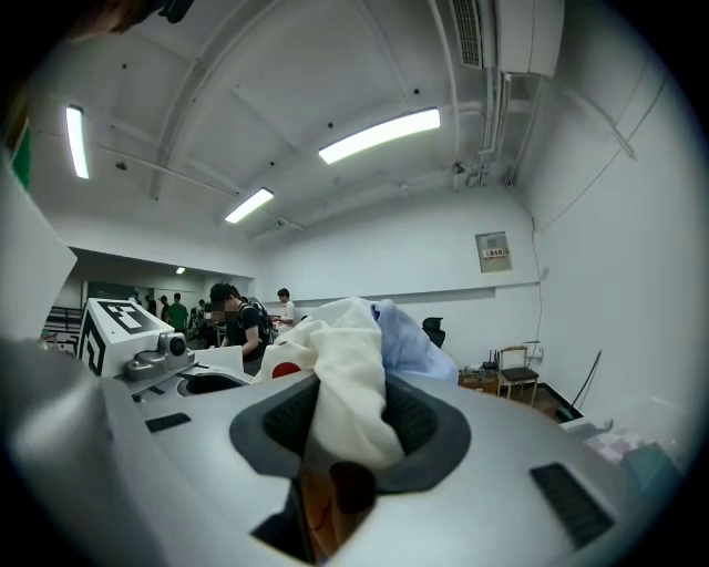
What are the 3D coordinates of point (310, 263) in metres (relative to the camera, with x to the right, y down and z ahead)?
(-0.878, -0.513, 3.358)

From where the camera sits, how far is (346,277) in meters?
2.956

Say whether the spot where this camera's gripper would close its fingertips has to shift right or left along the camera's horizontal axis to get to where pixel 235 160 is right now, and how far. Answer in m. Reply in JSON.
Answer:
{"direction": "left", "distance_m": 1.724}

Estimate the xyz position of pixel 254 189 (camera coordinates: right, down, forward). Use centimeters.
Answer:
(-164.7, -163.2, 230.9)

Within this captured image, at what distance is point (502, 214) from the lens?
1823 mm

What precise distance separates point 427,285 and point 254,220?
148.59 inches

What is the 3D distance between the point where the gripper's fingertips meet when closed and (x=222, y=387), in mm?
131

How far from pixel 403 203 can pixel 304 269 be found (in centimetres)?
231.5

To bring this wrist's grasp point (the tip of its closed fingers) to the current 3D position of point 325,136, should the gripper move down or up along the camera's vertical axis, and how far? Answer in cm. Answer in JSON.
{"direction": "up", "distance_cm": 194.6}

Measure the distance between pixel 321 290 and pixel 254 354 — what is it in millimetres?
2005

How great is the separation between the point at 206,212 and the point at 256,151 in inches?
80.55

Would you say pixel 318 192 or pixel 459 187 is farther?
pixel 318 192

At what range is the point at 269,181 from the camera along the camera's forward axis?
2.160 metres

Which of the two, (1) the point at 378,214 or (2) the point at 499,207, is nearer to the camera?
(2) the point at 499,207

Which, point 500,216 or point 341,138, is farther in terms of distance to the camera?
point 500,216

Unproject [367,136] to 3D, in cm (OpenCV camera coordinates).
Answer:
(12.8, -140.3, 123.6)

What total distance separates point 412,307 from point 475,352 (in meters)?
1.147

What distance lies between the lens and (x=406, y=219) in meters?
2.509

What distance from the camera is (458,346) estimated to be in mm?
2111

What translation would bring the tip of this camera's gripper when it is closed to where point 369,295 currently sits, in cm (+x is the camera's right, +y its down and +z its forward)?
(27.0, 6.7, 262.7)

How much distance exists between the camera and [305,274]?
11.185 feet

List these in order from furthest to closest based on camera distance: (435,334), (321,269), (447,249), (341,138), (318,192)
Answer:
(321,269), (318,192), (447,249), (435,334), (341,138)

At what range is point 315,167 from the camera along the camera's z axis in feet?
6.922

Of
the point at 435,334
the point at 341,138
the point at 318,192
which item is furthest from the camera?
the point at 318,192

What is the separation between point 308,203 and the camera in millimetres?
2908

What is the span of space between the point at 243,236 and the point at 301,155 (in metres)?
2.742

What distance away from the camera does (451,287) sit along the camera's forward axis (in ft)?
7.065
